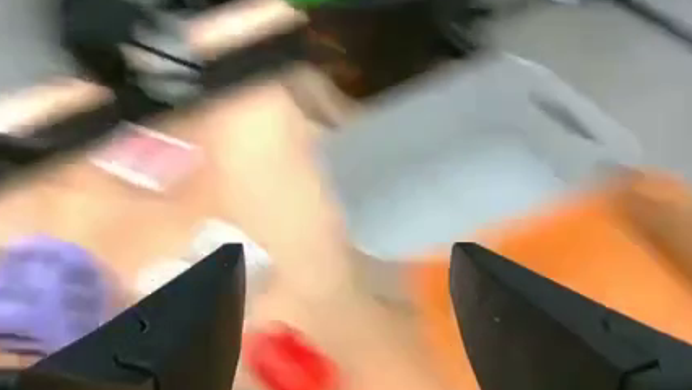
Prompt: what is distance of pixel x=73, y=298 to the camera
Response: 15.4 inches

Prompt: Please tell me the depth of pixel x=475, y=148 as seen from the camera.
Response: 19.0 inches

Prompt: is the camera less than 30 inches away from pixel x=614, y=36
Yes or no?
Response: No

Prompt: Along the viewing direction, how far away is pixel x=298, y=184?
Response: 19.7 inches

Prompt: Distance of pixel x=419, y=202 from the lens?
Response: 18.0 inches

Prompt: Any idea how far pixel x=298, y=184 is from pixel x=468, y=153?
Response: 6.3 inches

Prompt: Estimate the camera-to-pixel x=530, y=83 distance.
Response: 17.0 inches

